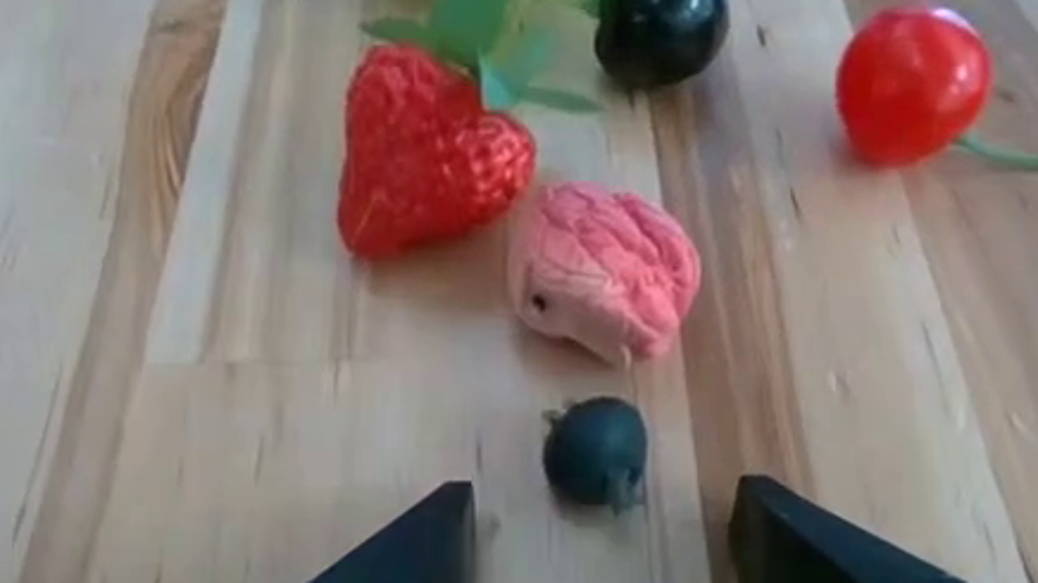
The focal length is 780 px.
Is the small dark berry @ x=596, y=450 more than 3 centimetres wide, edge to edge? No.
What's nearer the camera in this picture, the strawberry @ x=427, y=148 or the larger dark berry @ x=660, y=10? The strawberry, it seems.
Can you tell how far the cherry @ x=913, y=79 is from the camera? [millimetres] I'd say 126 millimetres.
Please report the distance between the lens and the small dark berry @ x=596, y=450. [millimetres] Roughly 105 millimetres from the viewpoint.
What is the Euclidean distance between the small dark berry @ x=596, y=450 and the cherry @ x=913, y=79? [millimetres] Just about 82 millimetres.
